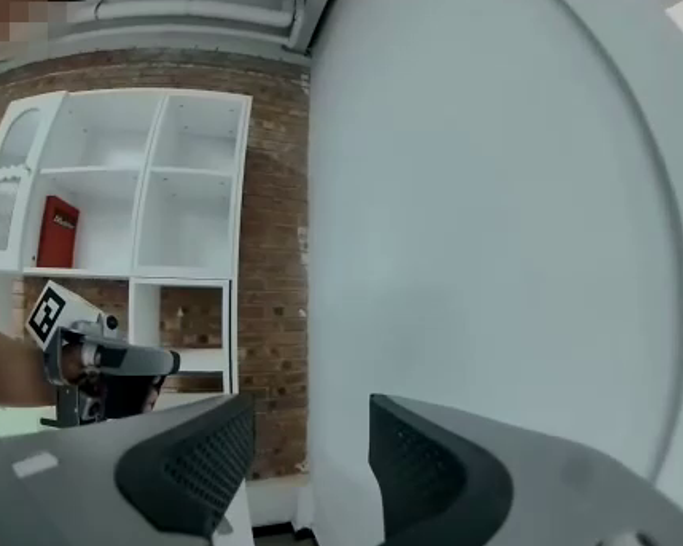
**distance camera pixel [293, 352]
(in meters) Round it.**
Pixel [293, 352] sits about 1.00 meters away.

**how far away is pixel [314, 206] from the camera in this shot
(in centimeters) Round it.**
About 100 centimeters from the camera.

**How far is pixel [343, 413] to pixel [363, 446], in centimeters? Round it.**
They're about 14 centimeters apart.

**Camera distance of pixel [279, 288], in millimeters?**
Around 1005 millimeters.

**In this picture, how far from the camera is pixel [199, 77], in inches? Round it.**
36 inches.

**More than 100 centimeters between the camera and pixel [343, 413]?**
Nope.

